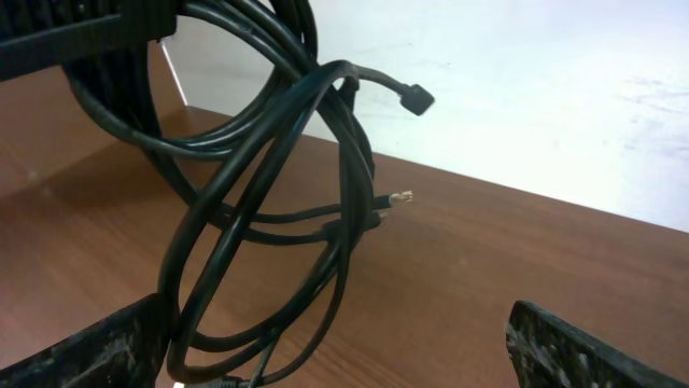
point-to-point distance the surface at (40, 282)–the surface at (505, 261) (centimeters): 71.2
the surface at (243, 249) observed depth (centimeters): 56.1
the surface at (576, 309) / the surface at (114, 160) distance (centimeters): 95.1
measured depth of the surface at (505, 261) (centimeters): 48.8
depth reading for the surface at (576, 309) (centimeters): 42.2
nearer to lens (the surface at (506, 139) / the surface at (114, 160)): surface at (506, 139)
measured depth of the surface at (40, 282) (centimeters): 54.9
